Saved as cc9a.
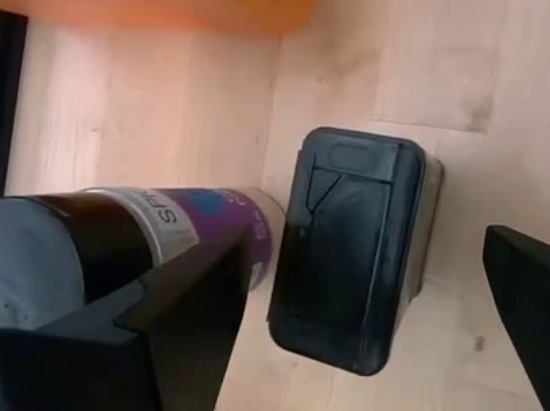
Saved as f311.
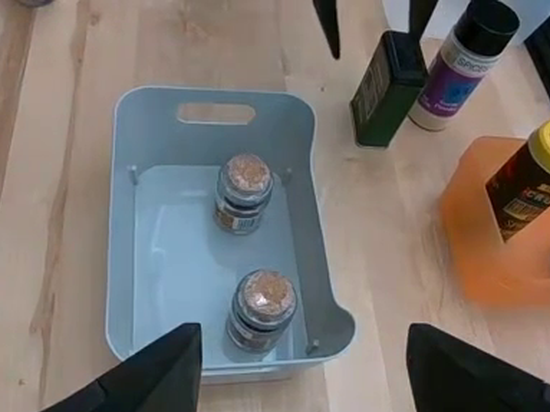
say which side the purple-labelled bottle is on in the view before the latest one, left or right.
Left

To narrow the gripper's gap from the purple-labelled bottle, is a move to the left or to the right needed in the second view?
Right

